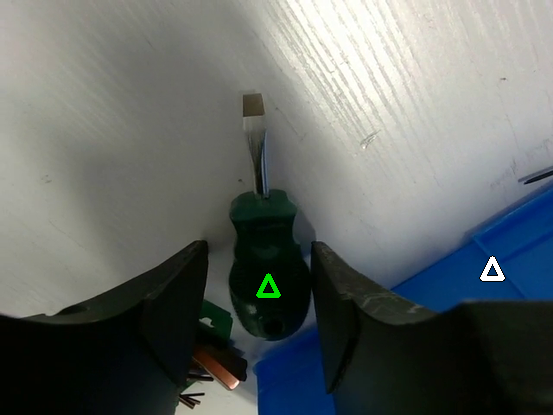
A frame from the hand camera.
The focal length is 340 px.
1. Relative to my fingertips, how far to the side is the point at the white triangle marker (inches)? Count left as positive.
-4.0
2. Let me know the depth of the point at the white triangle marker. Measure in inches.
5.7
